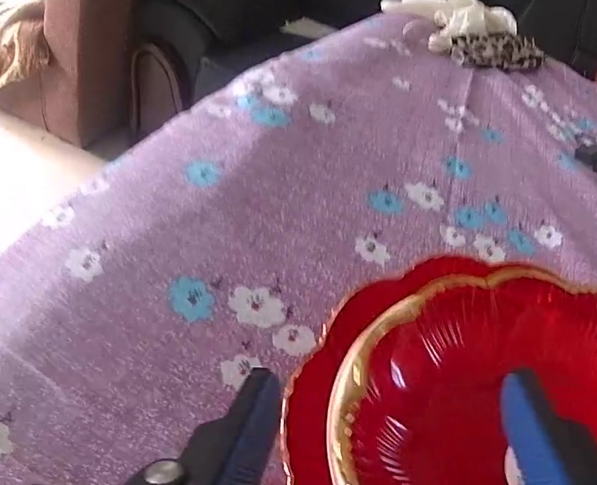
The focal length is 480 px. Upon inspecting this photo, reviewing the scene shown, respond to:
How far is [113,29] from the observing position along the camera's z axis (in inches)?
46.51

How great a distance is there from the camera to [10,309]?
191 mm

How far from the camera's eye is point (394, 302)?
7.11 inches

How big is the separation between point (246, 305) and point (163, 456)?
0.270 feet

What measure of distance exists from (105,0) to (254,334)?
1222 mm

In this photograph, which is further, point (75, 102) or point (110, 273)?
point (75, 102)

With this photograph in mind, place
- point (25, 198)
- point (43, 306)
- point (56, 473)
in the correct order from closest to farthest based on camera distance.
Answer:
point (56, 473)
point (43, 306)
point (25, 198)

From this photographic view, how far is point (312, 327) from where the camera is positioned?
0.733ft

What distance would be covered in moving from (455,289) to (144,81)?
134.6cm

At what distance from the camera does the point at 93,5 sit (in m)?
1.064

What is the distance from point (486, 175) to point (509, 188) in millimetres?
20

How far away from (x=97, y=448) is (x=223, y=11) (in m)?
1.225

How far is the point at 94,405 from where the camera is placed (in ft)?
0.570

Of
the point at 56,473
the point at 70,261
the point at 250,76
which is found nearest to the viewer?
the point at 56,473

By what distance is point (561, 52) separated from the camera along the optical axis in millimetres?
1193

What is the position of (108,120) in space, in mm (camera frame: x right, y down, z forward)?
(-620, -383, 1405)

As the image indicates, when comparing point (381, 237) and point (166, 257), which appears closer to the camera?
point (166, 257)

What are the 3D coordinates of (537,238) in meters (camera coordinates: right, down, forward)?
(0.169, -0.003, 0.308)

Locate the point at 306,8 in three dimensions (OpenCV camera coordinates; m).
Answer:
(-0.001, -0.769, 1.437)

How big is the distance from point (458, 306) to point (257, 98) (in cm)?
22.4

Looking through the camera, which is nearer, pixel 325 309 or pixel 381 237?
pixel 325 309

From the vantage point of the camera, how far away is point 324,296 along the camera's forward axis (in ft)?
0.780

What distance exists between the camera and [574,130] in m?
0.464
